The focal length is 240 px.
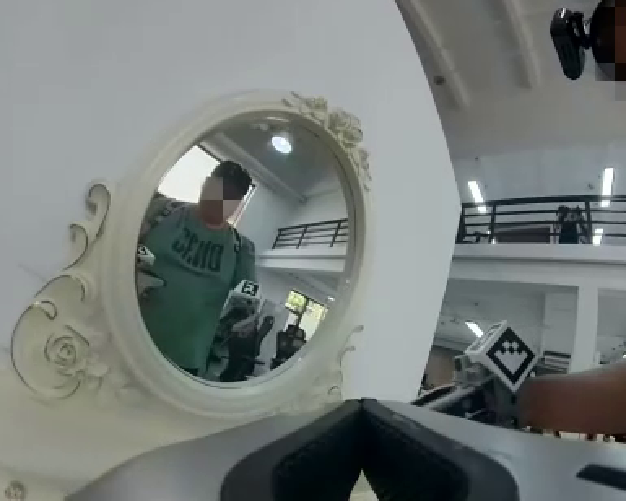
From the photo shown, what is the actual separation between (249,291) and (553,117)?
5.32 meters

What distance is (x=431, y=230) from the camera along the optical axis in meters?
0.95

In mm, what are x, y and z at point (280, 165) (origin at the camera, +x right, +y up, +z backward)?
(-73, 187, -538)

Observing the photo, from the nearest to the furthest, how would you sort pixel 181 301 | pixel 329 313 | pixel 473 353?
pixel 473 353
pixel 181 301
pixel 329 313

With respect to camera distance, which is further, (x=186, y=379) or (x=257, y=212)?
(x=257, y=212)

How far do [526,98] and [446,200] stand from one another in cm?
425.5

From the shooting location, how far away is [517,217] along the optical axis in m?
2.83

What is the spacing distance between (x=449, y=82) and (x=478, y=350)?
5212 millimetres

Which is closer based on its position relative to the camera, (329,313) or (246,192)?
(246,192)

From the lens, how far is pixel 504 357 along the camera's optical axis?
0.21 meters

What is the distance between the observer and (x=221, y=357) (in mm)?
444

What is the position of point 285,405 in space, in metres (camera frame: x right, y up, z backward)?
(-0.069, -0.330, -0.466)

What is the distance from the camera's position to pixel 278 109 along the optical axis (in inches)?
18.36

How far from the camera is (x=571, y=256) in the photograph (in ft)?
5.95

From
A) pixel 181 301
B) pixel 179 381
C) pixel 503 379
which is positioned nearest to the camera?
pixel 503 379

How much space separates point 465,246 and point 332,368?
3135mm

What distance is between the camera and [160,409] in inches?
12.57

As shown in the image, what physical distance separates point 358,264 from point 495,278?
2.80 metres

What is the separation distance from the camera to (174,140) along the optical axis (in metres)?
0.35

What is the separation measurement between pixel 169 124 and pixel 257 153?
18.5cm

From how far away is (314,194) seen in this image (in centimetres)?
59.9

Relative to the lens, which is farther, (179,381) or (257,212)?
(257,212)

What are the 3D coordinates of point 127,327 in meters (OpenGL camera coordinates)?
(-0.269, -0.101, -0.307)
